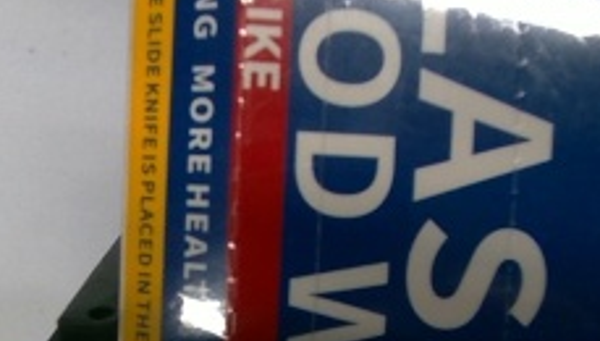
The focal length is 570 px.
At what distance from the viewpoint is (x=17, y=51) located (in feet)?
0.369

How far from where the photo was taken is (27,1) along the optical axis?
113 mm

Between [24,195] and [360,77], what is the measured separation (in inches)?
3.35

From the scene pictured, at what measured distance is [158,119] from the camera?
0.053 metres

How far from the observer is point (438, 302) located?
2.05 inches

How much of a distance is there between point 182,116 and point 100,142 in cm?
6.6

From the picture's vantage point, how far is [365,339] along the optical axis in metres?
0.052

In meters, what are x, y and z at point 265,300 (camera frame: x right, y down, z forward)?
(-0.003, 0.012, 0.052)

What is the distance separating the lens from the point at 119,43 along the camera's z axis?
113 mm

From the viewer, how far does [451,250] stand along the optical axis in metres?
0.052

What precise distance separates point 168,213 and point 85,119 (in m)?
0.069

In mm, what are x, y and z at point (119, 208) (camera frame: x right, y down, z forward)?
(-36, 8, 113)

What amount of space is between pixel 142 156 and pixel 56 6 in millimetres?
75

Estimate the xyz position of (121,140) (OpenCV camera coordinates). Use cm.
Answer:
(-3.5, -0.6, 11.2)

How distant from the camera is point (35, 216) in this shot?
11.1 centimetres

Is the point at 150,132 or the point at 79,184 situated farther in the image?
the point at 79,184

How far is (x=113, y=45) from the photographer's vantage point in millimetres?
113

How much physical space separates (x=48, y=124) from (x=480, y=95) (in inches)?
3.50

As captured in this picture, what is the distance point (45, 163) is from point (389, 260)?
0.084 meters

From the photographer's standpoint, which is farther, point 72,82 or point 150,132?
point 72,82

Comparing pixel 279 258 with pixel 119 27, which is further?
pixel 119 27
